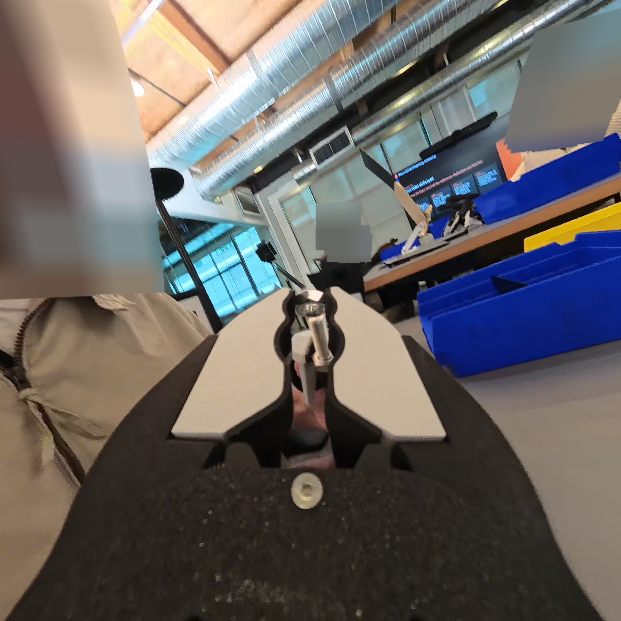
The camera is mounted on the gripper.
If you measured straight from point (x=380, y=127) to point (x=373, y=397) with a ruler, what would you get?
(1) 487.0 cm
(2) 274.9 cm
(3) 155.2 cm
(1)
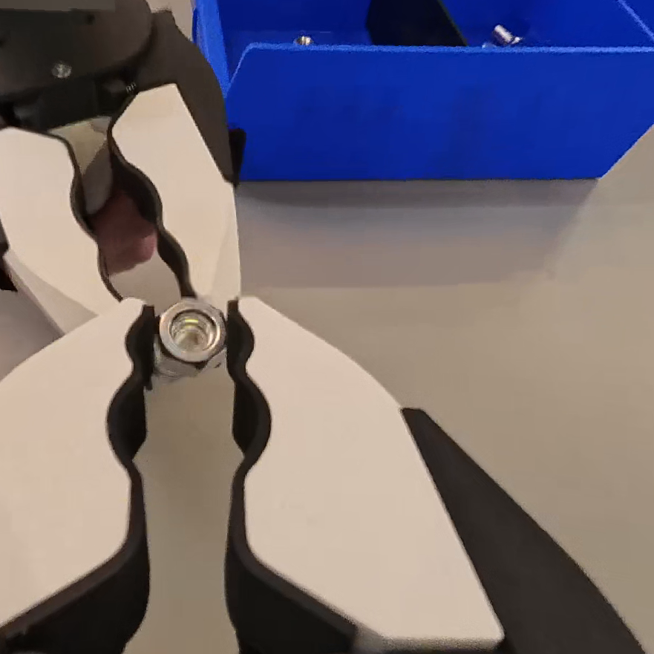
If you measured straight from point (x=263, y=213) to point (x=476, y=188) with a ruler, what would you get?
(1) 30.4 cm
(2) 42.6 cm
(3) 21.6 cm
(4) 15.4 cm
(4)
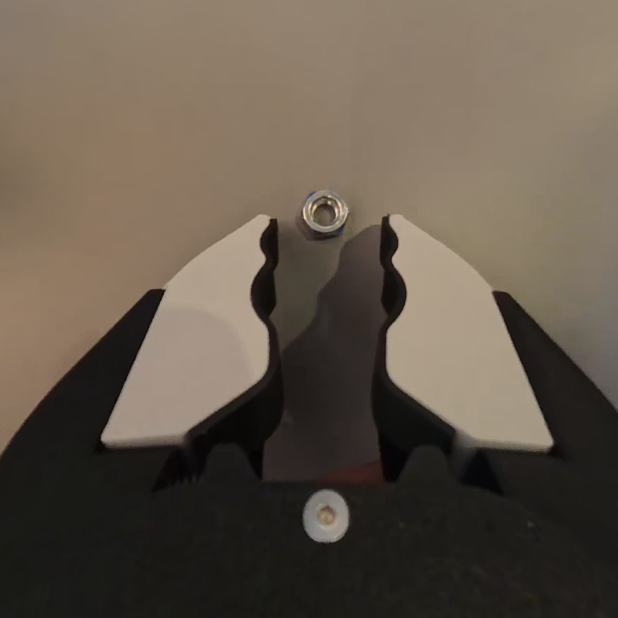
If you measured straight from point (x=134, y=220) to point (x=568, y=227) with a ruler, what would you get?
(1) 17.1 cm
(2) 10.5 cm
(1)
